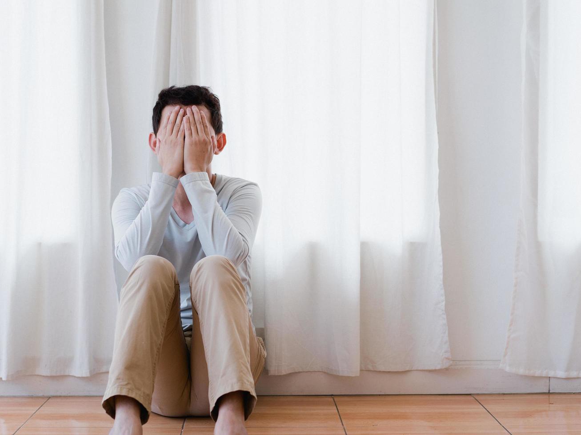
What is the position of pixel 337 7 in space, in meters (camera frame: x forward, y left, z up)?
(1.89, -0.17, 0.74)

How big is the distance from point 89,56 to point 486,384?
1871mm

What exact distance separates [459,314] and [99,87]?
1.55 meters

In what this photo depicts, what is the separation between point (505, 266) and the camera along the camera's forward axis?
2017 millimetres

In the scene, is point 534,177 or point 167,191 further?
point 534,177

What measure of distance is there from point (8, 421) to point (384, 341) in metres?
1.26

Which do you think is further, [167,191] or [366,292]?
[366,292]

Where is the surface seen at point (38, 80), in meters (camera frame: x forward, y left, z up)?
(1.90, 0.88, 0.48)

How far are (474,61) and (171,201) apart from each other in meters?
1.24

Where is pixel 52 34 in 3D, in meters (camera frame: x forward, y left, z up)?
(1.89, 0.83, 0.64)

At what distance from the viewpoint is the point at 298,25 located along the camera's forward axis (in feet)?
6.24

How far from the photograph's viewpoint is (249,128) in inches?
76.3

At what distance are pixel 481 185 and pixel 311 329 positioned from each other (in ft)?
2.72

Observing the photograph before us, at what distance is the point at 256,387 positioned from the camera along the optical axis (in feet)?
6.42

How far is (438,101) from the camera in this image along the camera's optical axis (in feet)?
6.55

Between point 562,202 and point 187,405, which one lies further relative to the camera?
point 562,202

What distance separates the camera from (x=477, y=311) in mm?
2023

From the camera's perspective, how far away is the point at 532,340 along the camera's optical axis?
1945 millimetres

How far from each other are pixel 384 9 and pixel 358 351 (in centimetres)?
122

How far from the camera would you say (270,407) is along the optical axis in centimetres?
185

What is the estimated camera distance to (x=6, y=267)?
1.89 m
